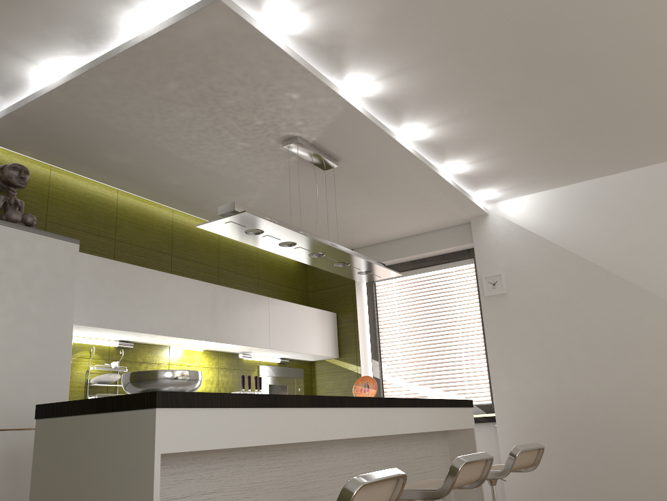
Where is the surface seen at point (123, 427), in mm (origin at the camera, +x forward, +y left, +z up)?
(2007, 698, -588)

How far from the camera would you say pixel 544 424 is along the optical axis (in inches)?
179

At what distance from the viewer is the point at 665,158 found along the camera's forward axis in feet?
14.5

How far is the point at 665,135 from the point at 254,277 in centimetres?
341

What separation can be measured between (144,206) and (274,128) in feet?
4.96

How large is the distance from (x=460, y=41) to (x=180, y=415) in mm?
2132

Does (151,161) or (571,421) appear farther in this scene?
(571,421)

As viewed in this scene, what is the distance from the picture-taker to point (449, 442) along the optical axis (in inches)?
172

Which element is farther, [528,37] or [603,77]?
[603,77]

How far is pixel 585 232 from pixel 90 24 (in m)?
3.75

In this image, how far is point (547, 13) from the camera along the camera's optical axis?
2.76 m

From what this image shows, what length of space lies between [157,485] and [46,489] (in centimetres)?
55

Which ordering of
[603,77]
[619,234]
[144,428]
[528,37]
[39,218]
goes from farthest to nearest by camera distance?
[619,234], [39,218], [603,77], [528,37], [144,428]

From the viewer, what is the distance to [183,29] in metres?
2.59

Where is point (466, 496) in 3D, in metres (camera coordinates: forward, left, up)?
(4.21, -0.93, -1.72)

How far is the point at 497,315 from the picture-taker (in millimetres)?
4915

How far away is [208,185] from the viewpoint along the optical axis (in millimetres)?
4221

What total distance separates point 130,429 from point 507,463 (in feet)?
6.26

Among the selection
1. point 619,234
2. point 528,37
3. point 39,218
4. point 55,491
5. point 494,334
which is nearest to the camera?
point 55,491

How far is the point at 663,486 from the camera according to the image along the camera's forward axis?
4064 millimetres

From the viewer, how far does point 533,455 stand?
10.7 ft

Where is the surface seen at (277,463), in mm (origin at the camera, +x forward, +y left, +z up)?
(2717, 252, -960)

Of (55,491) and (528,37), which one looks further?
(528,37)
